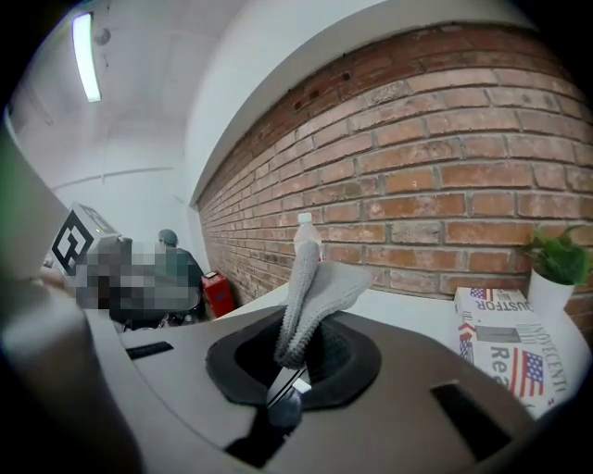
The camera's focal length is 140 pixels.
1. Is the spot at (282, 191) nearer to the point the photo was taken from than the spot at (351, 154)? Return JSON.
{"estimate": false}
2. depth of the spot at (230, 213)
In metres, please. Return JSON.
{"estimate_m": 0.969}
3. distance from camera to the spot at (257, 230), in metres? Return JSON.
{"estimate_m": 0.723}
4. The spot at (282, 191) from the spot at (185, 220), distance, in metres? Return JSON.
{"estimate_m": 2.320}
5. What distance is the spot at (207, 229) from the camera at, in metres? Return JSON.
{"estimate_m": 1.692}
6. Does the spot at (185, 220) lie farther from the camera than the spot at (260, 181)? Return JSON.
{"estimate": true}
